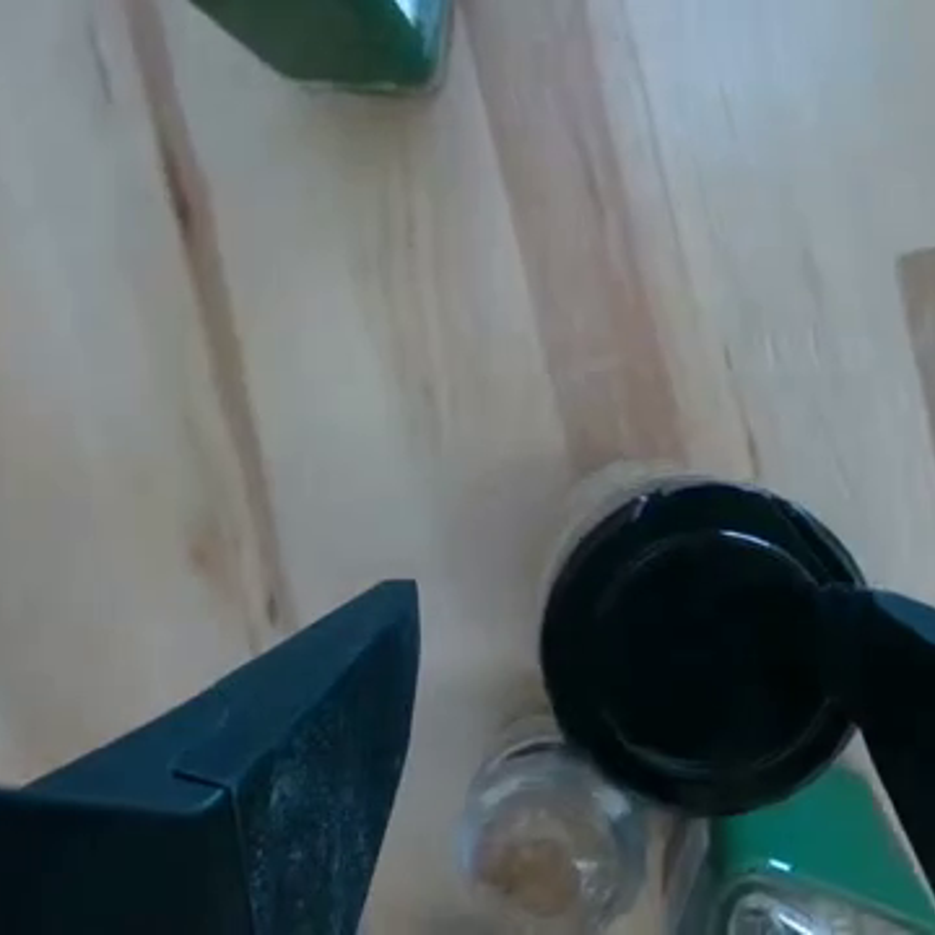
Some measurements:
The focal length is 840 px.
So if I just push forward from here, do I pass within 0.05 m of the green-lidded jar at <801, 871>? no
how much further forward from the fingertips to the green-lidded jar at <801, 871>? 0.016 m
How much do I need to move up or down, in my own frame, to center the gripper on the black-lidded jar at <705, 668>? down by 0.008 m
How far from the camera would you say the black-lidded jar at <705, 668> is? 0.112 m
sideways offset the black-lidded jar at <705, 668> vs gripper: right by 0.009 m
